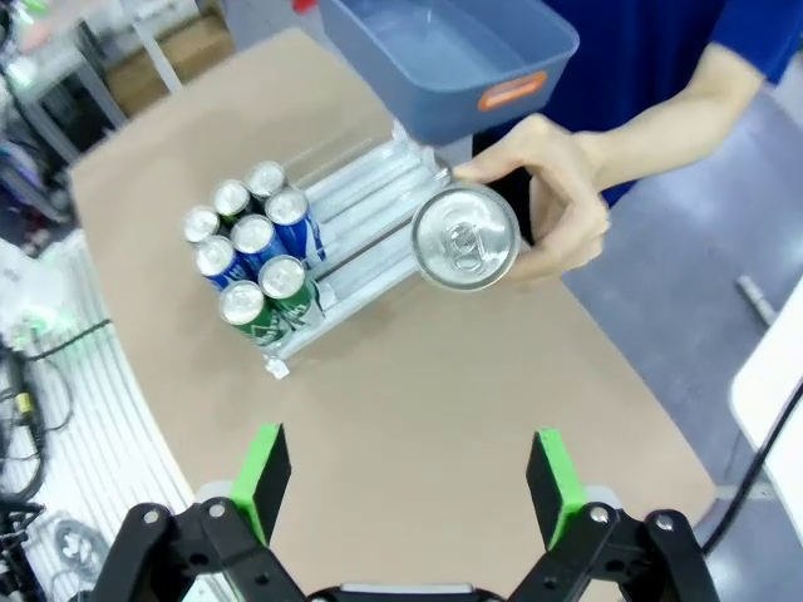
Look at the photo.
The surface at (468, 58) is 9 in above the table.
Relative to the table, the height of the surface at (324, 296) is 2 in.
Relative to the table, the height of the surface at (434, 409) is 0 in.
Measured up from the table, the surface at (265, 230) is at 5 in.
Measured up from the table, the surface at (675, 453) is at 0 in.
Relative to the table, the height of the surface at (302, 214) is 5 in.
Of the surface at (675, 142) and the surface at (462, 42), the surface at (462, 42) is lower.
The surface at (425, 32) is 9 in above the table.
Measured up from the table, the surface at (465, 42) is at 9 in.
